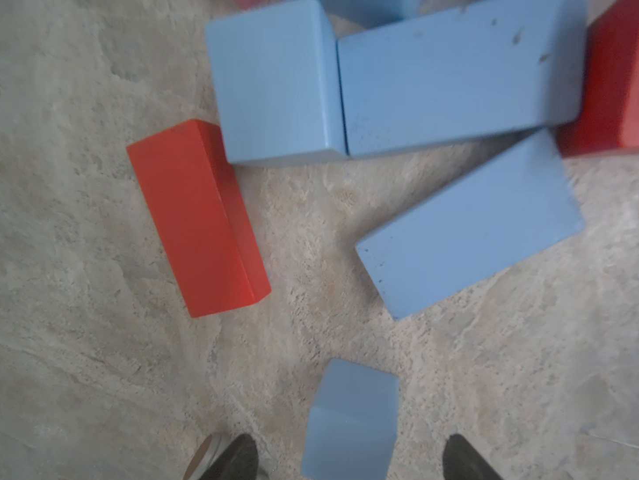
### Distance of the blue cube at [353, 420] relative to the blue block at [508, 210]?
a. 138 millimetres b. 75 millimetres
b. 75 millimetres

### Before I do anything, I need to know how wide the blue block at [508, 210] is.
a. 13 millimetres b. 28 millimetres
b. 28 millimetres

